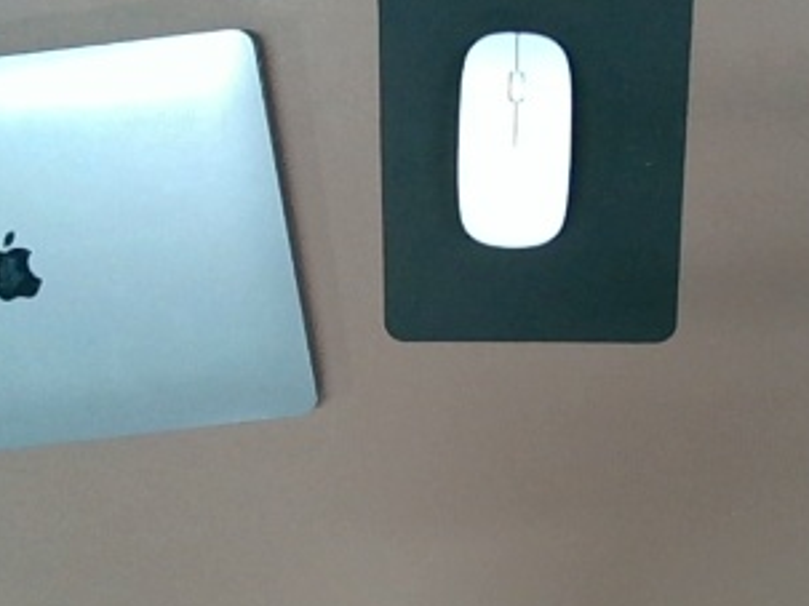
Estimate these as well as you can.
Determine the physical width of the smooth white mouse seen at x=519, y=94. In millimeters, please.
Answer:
57 mm.
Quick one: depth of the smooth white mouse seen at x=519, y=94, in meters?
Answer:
0.535 m.
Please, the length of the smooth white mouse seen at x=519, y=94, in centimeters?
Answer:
11.2 cm.
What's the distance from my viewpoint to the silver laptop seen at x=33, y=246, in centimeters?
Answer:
55.4 cm.
